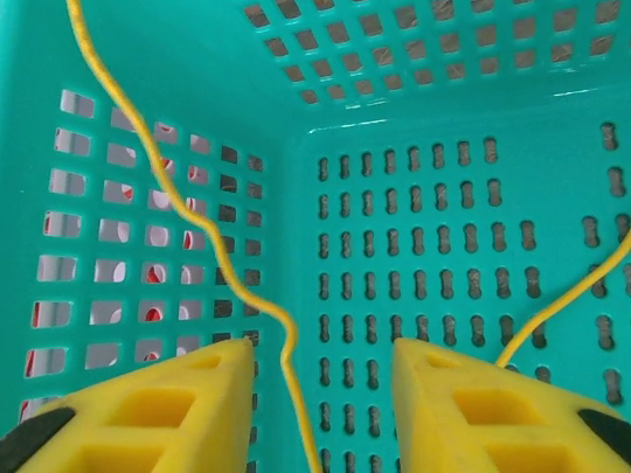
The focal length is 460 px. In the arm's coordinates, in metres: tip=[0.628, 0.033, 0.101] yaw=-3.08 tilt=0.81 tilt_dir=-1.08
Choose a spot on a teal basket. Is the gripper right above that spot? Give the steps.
Teal basket: pixel (423, 113)
Spot straight below the gripper: (416, 338)
Offset right in the image ≈ 0.009 m
Offset up in the image ≈ 0.090 m
Image right, in the arm's axes = (cos(yaw), sin(yaw)) = (cos(-3.08), sin(-3.08)) = (-0.998, -0.062)
Image up, in the arm's axes = (-sin(yaw), cos(yaw)) = (0.062, -0.998)
Move = offset right * image right + offset up * image up = 0.009 * (-0.998, -0.062) + 0.090 * (0.062, -0.998) = (-0.003, -0.090) m
Goal = tip + move = (0.628, 0.033) + (-0.003, -0.090) = (0.625, -0.057) m
Distance to move = sqrt((-0.003)^2 + (-0.090)^2) = 0.090 m
Lined up (within 0.02 m)? 0.090 >= 0.02, so no
